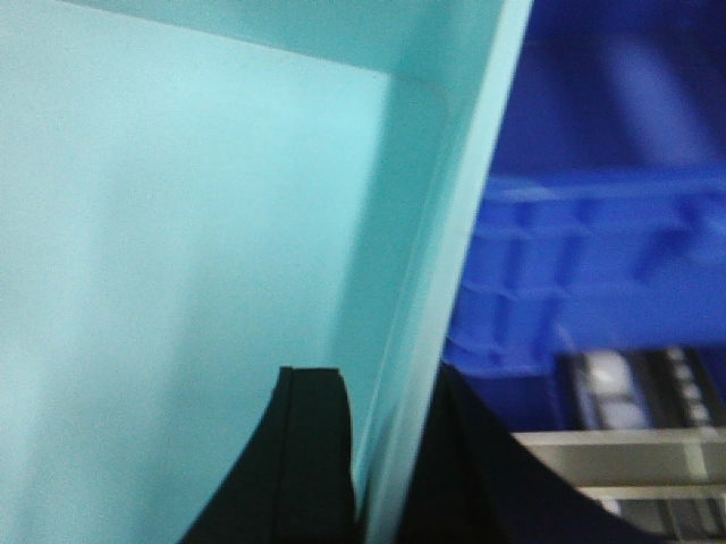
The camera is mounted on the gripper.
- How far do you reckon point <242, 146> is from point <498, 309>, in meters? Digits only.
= 0.203
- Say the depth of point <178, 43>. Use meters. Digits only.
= 0.191
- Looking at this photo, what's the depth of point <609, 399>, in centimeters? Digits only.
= 40.3
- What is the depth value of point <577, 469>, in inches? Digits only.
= 15.7
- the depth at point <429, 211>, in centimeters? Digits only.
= 14.8
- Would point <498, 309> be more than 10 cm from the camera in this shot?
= yep
